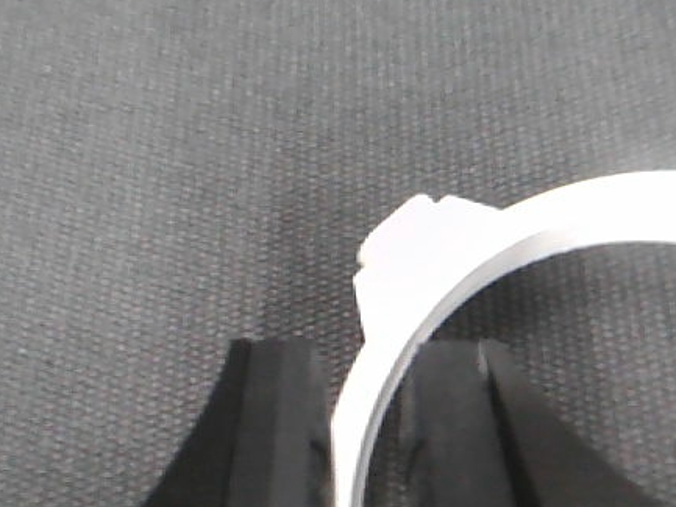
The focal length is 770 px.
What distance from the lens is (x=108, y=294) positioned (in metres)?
0.155

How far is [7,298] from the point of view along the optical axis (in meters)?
0.157

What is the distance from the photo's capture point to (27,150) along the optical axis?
0.546 feet

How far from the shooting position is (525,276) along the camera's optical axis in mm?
147

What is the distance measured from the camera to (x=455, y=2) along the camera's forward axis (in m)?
0.167

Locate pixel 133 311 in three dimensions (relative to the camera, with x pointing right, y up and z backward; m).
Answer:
(-0.039, -0.011, -0.153)

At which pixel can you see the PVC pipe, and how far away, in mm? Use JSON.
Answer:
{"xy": [647, 205], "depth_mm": 129}

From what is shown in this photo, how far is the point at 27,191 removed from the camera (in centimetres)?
16.3

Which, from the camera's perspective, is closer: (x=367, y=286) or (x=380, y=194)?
(x=367, y=286)

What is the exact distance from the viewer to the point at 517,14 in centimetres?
16.4

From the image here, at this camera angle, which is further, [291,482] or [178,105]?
[178,105]

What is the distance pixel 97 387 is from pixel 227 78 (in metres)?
0.069

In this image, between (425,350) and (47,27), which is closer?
(425,350)

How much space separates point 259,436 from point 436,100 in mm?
93

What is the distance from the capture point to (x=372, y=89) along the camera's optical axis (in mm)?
162

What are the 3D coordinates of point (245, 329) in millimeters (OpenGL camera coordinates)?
(-17, -14, -150)

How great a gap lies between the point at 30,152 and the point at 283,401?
101 millimetres

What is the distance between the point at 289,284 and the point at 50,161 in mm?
59
